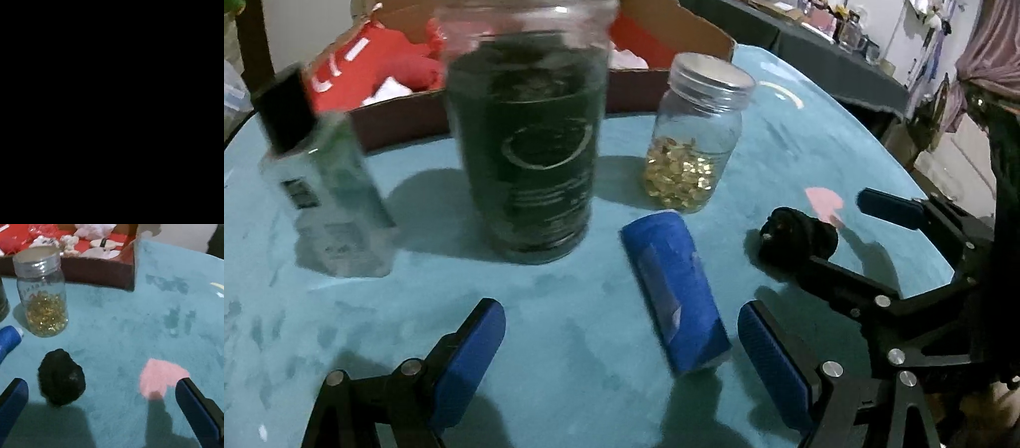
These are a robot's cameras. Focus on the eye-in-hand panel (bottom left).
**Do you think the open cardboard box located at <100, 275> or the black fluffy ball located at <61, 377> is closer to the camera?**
Of the black fluffy ball located at <61, 377> and the open cardboard box located at <100, 275>, the one nearer the lens is the black fluffy ball.

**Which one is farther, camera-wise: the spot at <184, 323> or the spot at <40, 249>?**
In terms of distance to the camera, between the spot at <184, 323> and the spot at <40, 249> the larger belongs to the spot at <184, 323>.

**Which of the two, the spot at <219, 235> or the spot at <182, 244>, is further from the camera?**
Comparing how far the spot at <219, 235> and the spot at <182, 244> are from the camera, the farther is the spot at <182, 244>.

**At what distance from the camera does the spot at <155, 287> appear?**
Relative to the camera, the spot at <155, 287> sits at a depth of 24.3 cm.

